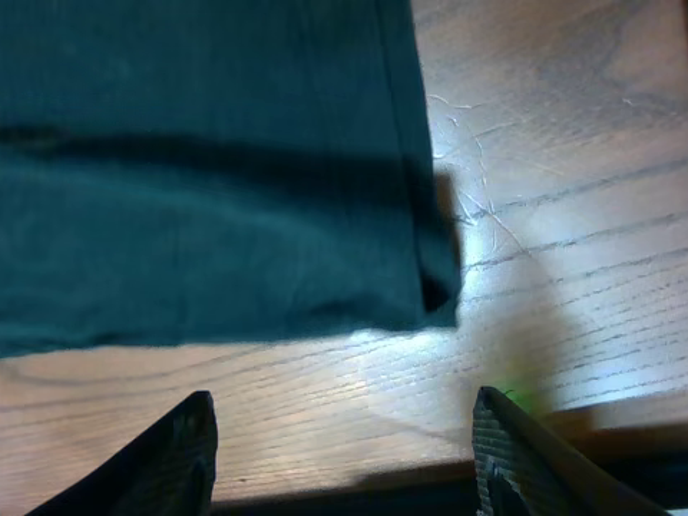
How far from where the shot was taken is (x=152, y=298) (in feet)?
0.71

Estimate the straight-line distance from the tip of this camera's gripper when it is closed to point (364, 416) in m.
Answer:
0.16

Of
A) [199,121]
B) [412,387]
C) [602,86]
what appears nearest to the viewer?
[602,86]

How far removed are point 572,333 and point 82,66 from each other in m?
0.21

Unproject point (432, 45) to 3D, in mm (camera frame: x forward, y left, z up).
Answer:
(141, -27, 65)

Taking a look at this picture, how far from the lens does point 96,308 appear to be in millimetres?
226

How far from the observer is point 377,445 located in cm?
25.9

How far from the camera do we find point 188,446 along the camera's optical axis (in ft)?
0.26

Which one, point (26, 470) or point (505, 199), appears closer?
point (505, 199)

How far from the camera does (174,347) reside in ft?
0.79

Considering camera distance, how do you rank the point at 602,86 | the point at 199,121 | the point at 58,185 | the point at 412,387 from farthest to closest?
the point at 412,387
the point at 58,185
the point at 199,121
the point at 602,86

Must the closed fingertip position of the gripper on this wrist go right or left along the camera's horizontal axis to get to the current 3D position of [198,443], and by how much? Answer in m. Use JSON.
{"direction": "left", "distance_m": 0.026}

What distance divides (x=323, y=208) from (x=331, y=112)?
0.04m

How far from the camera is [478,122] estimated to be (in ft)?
0.50

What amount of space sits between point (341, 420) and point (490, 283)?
118mm

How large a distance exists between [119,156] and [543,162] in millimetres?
155

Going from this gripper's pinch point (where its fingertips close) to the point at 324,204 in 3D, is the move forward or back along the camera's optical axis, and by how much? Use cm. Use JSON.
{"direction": "forward", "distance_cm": 7.7}

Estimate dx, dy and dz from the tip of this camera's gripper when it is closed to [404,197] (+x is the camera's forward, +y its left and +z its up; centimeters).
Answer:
(7.3, -2.3, 5.6)

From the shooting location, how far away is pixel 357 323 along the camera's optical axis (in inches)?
8.16

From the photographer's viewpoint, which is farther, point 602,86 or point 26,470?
point 26,470

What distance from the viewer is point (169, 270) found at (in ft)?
0.67

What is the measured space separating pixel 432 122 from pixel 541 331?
0.10 metres

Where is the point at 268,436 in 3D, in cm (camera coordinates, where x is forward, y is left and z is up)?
(27.1, 4.4, -10.4)

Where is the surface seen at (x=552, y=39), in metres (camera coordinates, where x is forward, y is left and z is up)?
(0.135, -0.061, 0.064)

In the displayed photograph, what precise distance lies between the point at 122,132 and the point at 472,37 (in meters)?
0.13

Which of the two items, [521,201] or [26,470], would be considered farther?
[26,470]

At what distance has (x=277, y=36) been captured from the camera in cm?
14.5
